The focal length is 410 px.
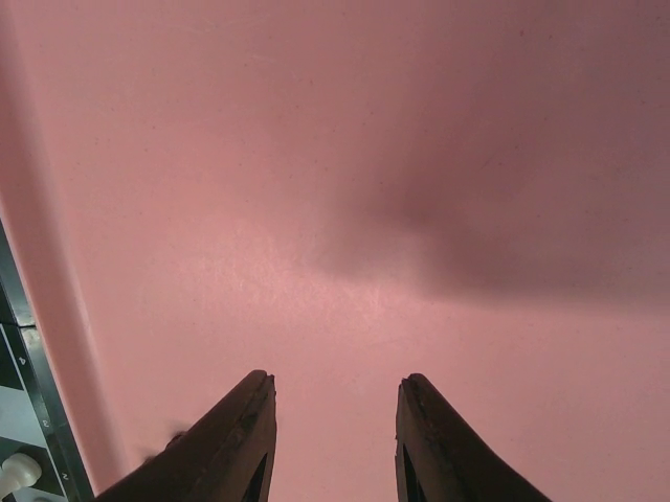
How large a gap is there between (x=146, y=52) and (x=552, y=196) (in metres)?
0.107

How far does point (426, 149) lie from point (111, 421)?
0.168 metres

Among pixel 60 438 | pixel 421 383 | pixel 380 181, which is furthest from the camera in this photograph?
pixel 60 438

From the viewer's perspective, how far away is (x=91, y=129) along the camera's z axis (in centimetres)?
11.7

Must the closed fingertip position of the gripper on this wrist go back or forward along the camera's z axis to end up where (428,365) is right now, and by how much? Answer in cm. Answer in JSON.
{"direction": "forward", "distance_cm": 2.8}

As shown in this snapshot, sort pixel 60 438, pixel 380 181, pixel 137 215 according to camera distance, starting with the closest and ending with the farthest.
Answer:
pixel 380 181 < pixel 137 215 < pixel 60 438

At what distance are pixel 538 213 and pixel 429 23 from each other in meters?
0.050

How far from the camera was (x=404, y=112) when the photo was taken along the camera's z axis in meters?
0.096

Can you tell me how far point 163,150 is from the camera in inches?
4.50

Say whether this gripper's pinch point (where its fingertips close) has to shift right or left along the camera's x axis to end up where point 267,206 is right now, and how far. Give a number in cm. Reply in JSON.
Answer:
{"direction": "left", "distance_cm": 2.0}

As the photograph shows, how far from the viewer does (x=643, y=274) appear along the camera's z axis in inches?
3.85

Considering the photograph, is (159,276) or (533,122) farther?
(159,276)

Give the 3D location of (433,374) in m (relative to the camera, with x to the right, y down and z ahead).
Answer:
(0.030, 0.038, 0.124)

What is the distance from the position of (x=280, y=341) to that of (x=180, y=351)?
1.57 inches

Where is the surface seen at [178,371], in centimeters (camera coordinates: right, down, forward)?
(-5.8, 4.5, 15.0)

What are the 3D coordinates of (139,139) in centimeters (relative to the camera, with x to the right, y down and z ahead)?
(-5.5, -3.1, 11.5)

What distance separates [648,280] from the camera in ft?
0.322

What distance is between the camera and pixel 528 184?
0.096 metres

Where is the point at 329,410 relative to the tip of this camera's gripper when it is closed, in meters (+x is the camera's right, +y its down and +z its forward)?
(-0.003, 0.021, 0.045)

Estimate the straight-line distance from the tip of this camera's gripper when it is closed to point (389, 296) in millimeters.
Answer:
33

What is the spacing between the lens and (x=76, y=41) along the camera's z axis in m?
0.107

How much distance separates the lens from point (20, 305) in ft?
0.452

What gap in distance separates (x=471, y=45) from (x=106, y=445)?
0.658 ft

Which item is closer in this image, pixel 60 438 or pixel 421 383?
pixel 421 383

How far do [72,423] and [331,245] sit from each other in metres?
0.132

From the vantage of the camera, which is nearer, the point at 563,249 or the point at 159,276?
the point at 563,249

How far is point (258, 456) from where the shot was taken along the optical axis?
0.078 metres
